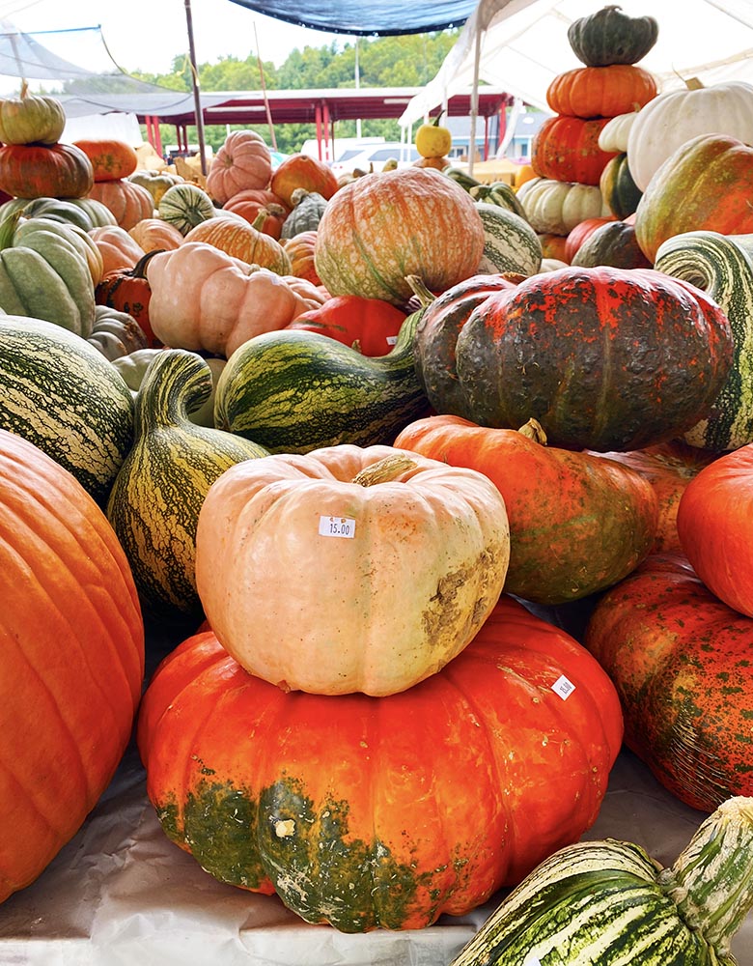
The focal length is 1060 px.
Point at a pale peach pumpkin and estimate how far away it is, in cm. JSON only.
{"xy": [349, 566], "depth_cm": 93.3}
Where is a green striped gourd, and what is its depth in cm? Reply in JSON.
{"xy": [170, 484], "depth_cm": 125.8}
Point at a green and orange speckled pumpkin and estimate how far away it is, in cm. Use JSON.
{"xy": [381, 774], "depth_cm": 95.4}
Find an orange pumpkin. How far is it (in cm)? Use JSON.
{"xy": [398, 236], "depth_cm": 170.8}
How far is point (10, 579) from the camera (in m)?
0.938
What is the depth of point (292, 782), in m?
0.955
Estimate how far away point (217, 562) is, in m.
0.990
